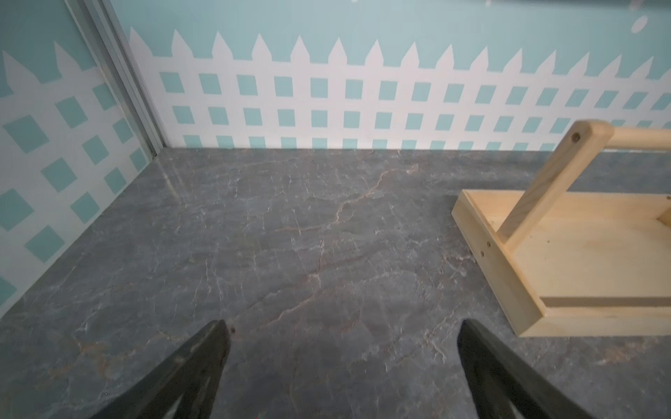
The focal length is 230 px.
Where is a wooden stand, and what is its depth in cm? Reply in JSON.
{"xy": [571, 254], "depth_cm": 27.2}
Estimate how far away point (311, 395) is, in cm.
16.7
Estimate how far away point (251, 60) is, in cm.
37.0
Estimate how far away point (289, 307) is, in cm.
21.2
